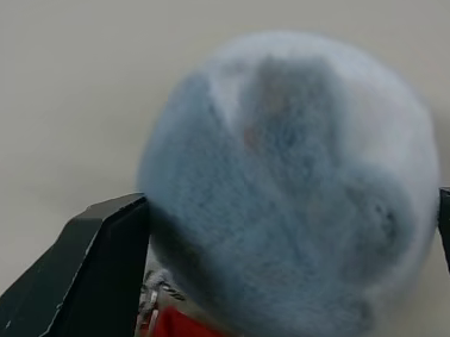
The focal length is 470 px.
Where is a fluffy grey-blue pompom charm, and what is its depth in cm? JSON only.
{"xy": [289, 169], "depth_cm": 7.9}
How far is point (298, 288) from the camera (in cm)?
8.1
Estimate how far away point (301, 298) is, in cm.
8.1
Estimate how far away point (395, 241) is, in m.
0.08
